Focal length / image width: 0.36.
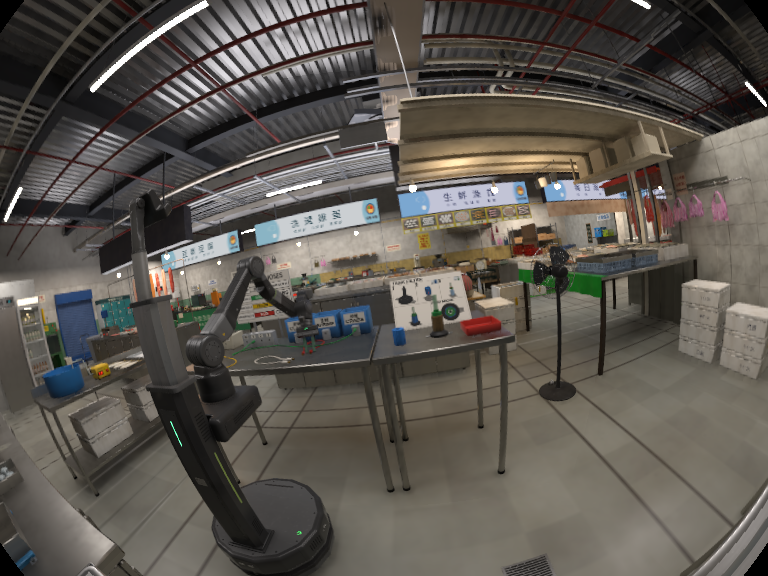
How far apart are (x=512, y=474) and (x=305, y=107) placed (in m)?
5.16

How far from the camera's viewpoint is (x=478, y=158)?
257.6 centimetres

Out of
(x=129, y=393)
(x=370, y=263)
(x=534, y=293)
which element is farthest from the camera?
(x=370, y=263)

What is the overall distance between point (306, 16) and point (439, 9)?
185.2 centimetres

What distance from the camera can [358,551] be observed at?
0.85 m

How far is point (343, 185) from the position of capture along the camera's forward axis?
5926 mm

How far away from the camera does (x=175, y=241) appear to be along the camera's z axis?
351.5cm

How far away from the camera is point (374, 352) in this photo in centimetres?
120.5

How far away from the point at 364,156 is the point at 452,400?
4.52m

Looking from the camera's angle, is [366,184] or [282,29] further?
[366,184]

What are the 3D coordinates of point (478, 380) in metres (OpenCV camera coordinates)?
(0.612, 0.599, 1.661)

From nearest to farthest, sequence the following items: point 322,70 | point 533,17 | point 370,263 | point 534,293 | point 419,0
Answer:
1. point 419,0
2. point 533,17
3. point 322,70
4. point 534,293
5. point 370,263

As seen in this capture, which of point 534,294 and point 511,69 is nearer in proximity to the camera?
point 511,69

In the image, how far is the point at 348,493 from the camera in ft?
4.17

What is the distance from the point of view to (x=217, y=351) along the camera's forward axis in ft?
2.79

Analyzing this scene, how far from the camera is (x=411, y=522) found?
1008 millimetres

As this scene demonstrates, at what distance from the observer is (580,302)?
13.890 feet

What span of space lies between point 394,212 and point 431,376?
7.69 meters

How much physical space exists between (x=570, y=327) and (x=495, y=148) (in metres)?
2.56

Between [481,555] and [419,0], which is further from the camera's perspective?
[419,0]

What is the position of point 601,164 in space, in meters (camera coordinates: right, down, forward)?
(2.205, -1.252, 2.009)

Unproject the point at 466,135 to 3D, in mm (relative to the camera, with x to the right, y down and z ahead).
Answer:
(658, -1217, 1920)

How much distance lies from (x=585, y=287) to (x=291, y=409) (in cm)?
292.6
